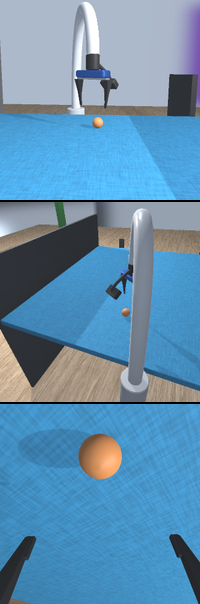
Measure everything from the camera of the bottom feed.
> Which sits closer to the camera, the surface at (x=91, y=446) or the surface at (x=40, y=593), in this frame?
the surface at (x=91, y=446)
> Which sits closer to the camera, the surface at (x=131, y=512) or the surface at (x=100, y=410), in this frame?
the surface at (x=100, y=410)
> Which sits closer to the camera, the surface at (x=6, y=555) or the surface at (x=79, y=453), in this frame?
the surface at (x=79, y=453)
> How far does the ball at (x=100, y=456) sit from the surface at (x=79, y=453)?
2.2 cm
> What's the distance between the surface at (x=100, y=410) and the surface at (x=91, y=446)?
3.9 cm
